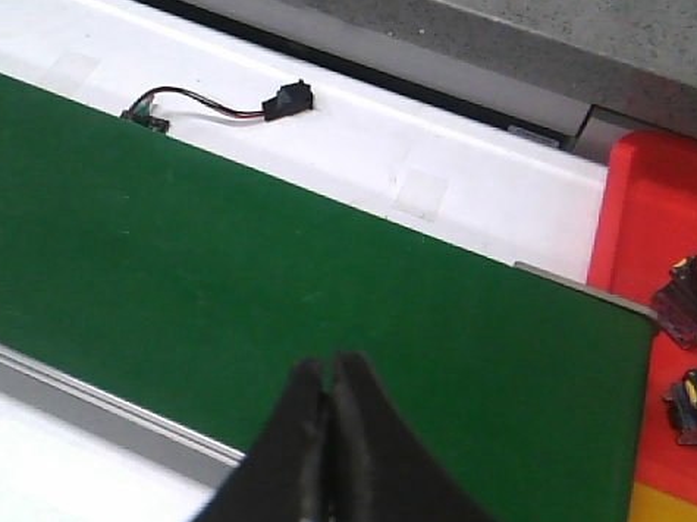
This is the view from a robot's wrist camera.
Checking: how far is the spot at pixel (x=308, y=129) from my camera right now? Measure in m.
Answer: 0.525
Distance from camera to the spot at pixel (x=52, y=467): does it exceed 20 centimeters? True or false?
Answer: true
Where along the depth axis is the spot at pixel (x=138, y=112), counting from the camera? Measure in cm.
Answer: 49.3
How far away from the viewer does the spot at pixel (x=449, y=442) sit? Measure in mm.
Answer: 335
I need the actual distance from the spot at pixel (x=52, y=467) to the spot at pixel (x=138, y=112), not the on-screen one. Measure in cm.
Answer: 24.0
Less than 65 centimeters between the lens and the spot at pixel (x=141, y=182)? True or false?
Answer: true
